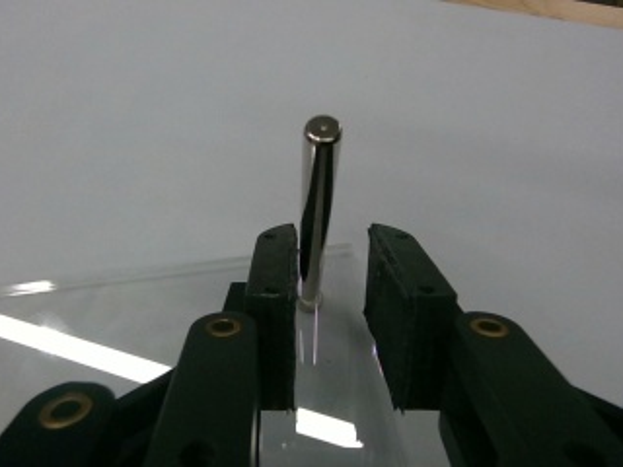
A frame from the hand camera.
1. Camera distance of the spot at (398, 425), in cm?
10.3 centimetres
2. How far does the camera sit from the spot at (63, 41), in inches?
7.3 inches
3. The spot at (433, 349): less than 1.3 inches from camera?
Nope
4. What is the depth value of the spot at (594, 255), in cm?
13.4 centimetres
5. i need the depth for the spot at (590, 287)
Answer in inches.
5.0 inches
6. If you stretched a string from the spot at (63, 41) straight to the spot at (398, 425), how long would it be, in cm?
20.6 centimetres
